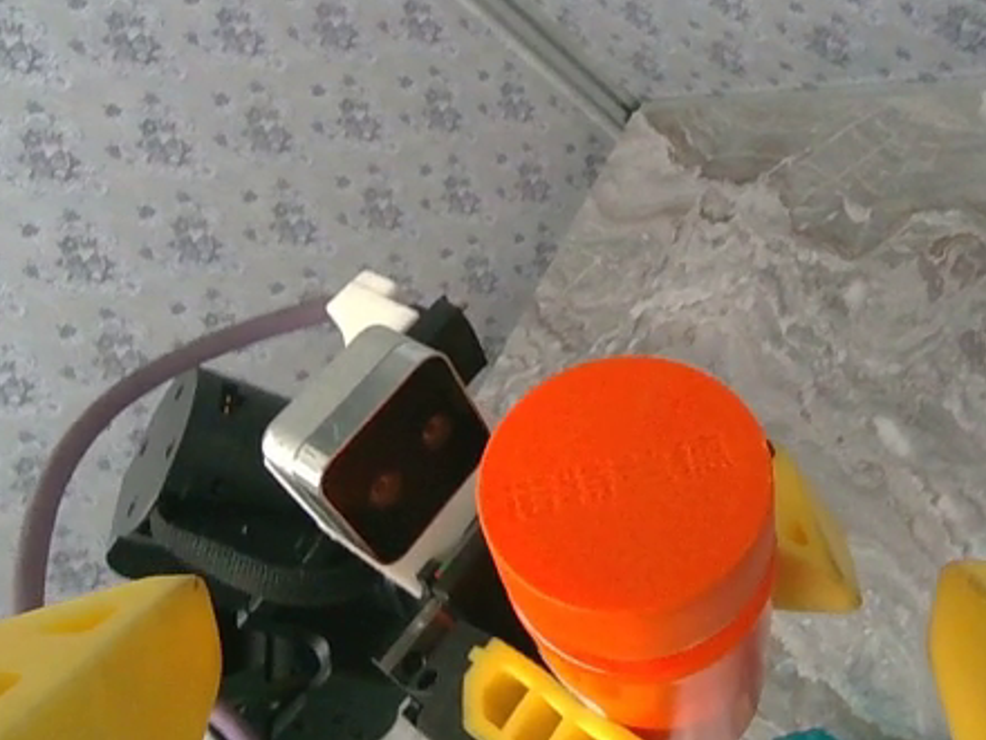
The round cap sits 0.052 m from the gripper's fingertips.
